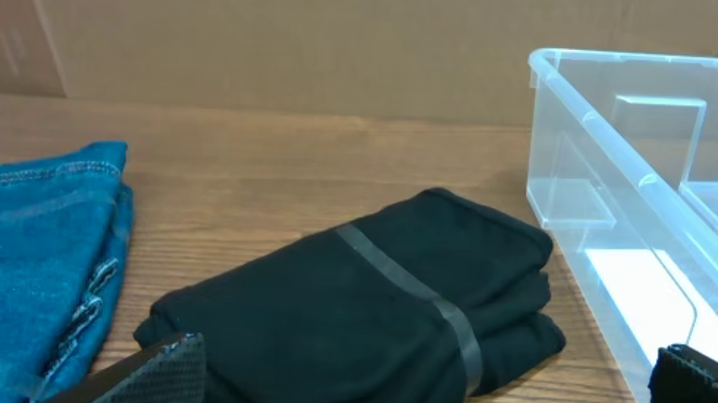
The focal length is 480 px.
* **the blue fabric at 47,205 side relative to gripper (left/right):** left
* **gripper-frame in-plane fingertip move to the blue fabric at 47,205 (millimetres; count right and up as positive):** [-266, -79]
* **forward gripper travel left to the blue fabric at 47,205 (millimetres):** 217
